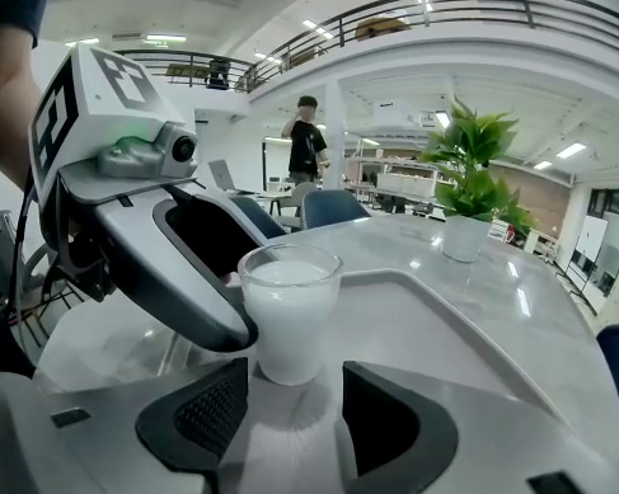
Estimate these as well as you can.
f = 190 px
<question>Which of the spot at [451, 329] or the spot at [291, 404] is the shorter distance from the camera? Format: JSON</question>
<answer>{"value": "spot at [291, 404]"}</answer>
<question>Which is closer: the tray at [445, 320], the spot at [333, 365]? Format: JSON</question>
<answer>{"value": "spot at [333, 365]"}</answer>
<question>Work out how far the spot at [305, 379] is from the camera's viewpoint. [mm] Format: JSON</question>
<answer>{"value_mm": 115}</answer>
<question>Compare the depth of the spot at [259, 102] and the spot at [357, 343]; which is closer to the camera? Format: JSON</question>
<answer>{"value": "spot at [357, 343]"}</answer>
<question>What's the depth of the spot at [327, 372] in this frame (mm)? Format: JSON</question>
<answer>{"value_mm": 126}</answer>
